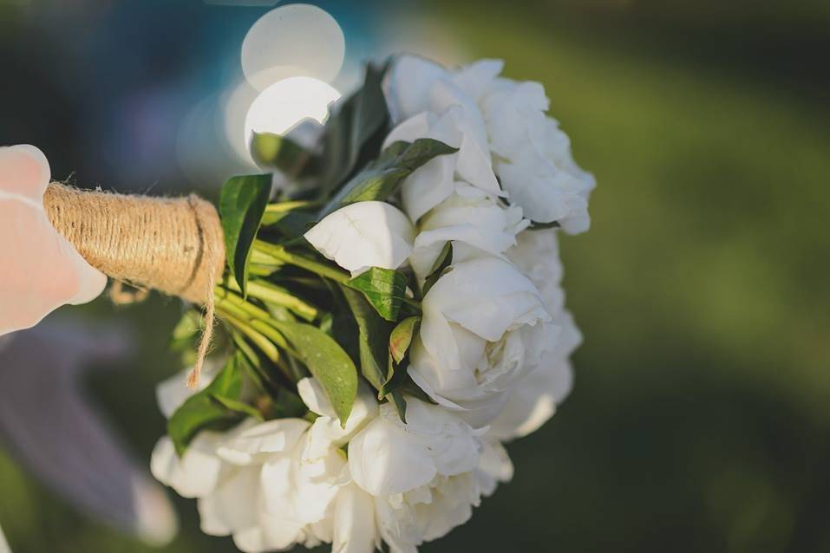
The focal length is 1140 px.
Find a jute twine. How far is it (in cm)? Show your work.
Position in the image: (146, 243)
Edge pixels: (49, 186), (213, 283)
Apparent span = √((213 − 49)² + (283 − 186)²) = 191 px
Real span ≈ 10.6 cm
Depth = focal length × real span / apparent span = 1140 × 10.6 / 191 = 63.3 cm
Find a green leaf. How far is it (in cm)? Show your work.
Position in the image: (388, 172)
Edge pixels: (320, 213), (441, 142)
Apparent span = √((441 − 320)² + (213 − 142)²) = 140 px
Real span ≈ 7.5 cm
Depth = focal length × real span / apparent span = 1140 × 7.5 / 140 = 61.1 cm
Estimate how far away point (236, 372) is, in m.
0.668
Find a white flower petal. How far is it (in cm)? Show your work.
Position in the image: (364, 237)
Edge pixels: (305, 237), (414, 236)
Apparent span = √((414 − 305)² + (237 − 236)²) = 109 px
Real span ≈ 5.5 cm
Depth = focal length × real span / apparent span = 1140 × 5.5 / 109 = 57.5 cm
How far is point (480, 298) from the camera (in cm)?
56.3
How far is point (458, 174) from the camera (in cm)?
60.9
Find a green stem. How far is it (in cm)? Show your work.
Position in the image: (302, 262)
Edge pixels: (253, 243), (348, 279)
Apparent span = √((348 − 253)² + (279 − 243)²) = 102 px
Real span ≈ 5.5 cm
Depth = focal length × real span / apparent span = 1140 × 5.5 / 102 = 61.5 cm
